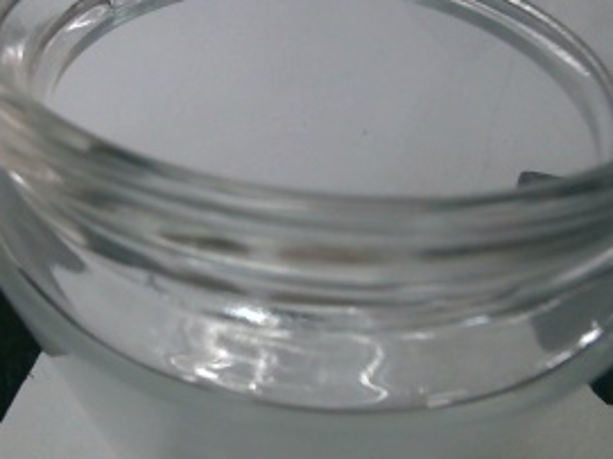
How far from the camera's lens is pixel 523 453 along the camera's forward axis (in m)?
0.134

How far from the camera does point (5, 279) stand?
7.1 cm

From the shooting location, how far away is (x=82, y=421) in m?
0.144

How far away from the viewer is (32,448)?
13.8cm

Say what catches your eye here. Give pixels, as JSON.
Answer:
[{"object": "jar", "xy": [344, 238]}]

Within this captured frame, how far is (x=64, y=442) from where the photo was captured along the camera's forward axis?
14.0 cm

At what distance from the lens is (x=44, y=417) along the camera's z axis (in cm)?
14.4

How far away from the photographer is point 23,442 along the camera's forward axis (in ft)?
0.455
